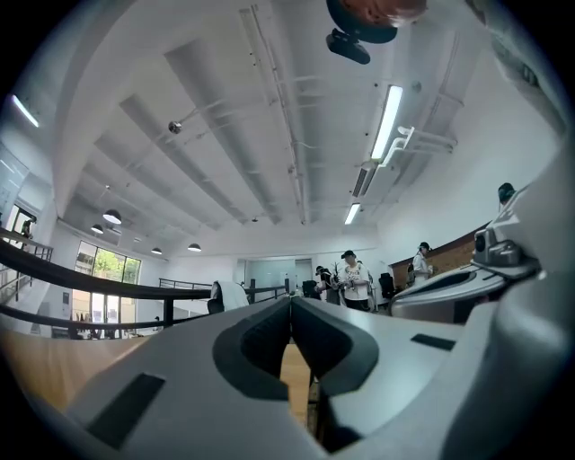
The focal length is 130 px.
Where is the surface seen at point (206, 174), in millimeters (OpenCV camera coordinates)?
(-2109, -1470, 3069)

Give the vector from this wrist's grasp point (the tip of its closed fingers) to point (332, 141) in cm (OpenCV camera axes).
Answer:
(81.1, -167.5, 200.9)

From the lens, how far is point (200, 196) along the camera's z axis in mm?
3712

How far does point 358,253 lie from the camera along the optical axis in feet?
14.269

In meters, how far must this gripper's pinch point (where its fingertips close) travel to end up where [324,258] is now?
4.711

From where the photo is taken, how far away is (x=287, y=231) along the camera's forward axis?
200.33 inches

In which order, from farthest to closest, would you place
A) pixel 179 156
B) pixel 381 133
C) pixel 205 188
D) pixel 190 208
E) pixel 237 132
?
pixel 190 208 > pixel 205 188 > pixel 179 156 > pixel 237 132 > pixel 381 133

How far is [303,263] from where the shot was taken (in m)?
4.912

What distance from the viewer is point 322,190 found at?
3.462 meters

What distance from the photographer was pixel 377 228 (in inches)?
176.51

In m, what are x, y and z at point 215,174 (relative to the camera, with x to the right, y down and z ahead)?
(-1.847, -1.447, 3.085)

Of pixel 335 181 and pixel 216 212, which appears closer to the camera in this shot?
pixel 335 181

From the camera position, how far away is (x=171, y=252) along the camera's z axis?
5190mm

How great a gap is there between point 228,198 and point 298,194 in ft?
7.303

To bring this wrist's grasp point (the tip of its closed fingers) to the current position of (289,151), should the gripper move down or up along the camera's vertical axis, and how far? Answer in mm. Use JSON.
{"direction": "up", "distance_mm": 1484}

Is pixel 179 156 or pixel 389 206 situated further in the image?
pixel 389 206

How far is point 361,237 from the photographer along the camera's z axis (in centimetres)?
455.2

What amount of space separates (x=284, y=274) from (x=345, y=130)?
15.010 feet

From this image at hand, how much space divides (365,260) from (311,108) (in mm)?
4519

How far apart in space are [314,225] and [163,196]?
5.183 m

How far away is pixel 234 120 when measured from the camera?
1.852m

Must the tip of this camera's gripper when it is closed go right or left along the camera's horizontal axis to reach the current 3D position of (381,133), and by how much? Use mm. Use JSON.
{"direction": "right", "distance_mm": 1258}

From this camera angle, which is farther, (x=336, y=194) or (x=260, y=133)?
(x=336, y=194)

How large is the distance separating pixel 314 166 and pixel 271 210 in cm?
228.1

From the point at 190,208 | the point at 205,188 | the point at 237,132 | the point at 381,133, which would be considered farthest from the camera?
the point at 190,208

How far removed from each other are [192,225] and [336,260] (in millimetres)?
5769

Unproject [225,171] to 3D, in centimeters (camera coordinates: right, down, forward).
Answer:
(-152.7, -147.4, 299.4)
